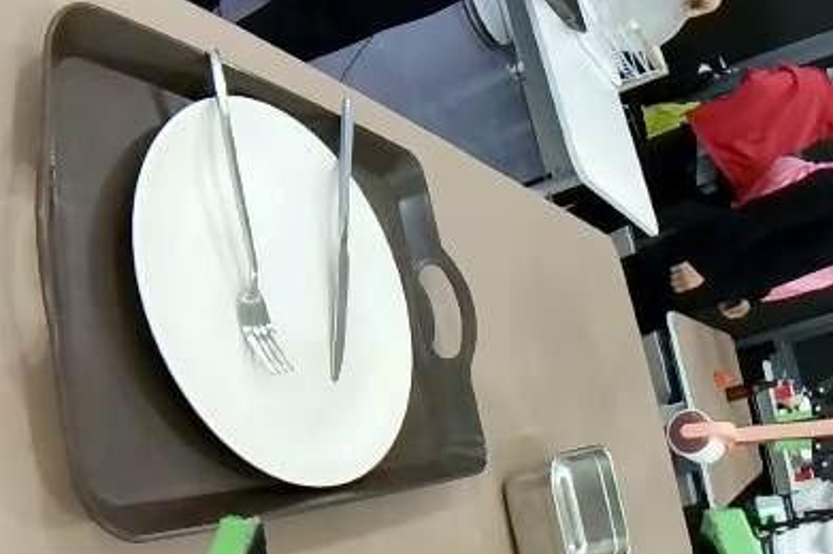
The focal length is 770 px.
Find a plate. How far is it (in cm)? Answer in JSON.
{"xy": [273, 286], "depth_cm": 47.9}
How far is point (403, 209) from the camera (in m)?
0.662
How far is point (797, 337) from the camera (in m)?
4.300
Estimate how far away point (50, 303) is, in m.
0.332
